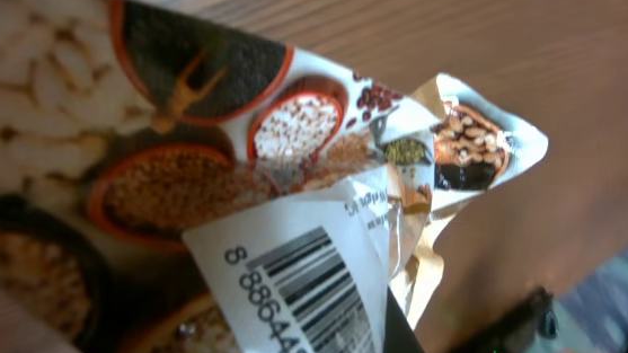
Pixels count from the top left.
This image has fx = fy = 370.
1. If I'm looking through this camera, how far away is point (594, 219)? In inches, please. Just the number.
22.2
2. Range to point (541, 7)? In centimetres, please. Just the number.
34.1
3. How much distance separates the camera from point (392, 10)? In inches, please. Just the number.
10.5
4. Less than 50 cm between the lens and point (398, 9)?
Yes.
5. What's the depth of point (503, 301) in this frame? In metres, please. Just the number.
0.512
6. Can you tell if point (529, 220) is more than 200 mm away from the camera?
Yes.
